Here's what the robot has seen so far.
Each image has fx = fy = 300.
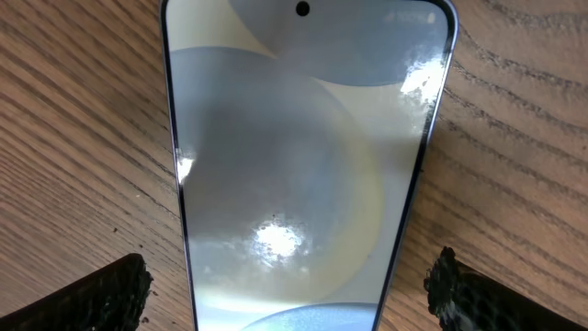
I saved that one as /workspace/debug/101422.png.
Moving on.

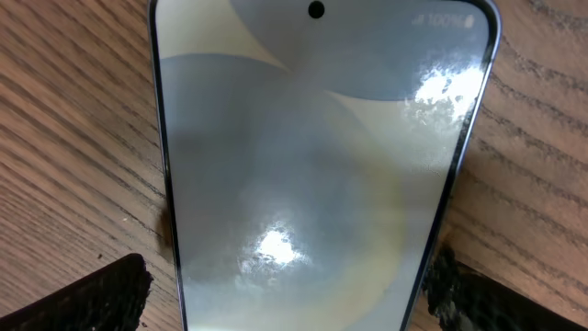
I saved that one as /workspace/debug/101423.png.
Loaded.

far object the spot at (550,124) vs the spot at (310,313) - The spot at (310,313).
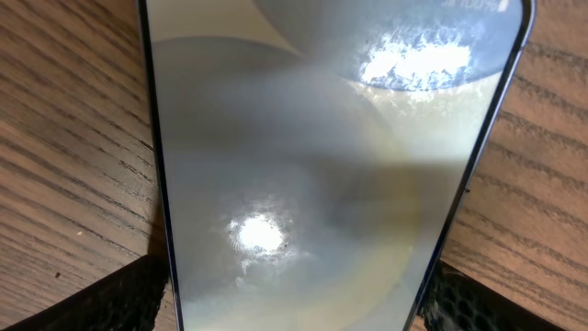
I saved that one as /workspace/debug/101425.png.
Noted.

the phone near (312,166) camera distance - 3.1 inches.
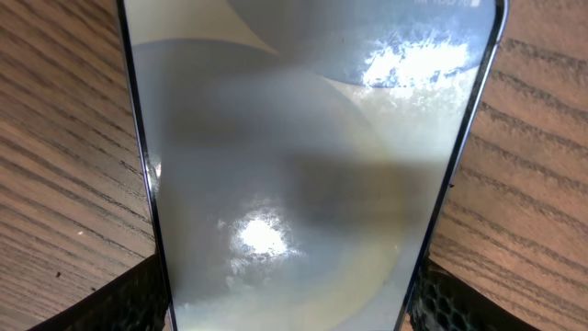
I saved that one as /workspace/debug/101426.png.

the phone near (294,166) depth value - 3.0 inches.
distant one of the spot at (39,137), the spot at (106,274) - The spot at (106,274).
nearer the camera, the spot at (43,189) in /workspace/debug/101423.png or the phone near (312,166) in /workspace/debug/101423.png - The phone near (312,166) in /workspace/debug/101423.png.
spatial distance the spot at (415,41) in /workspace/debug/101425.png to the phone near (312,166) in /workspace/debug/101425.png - 1.5 inches.
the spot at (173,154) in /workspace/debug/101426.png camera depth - 2.9 inches.
